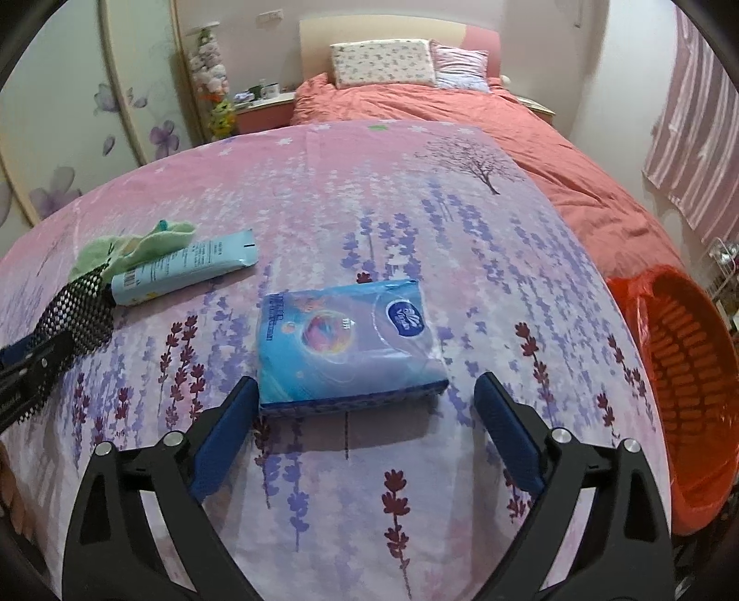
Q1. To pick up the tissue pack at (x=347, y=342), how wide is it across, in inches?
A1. About 2.7 in, judging by the image.

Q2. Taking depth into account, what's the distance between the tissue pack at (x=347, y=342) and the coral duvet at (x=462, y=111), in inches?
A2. It comes to 60.3 in.

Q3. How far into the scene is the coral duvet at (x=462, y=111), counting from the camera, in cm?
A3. 117.1 cm or so.

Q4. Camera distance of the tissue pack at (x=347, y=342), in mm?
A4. Somewhere near 108 mm.

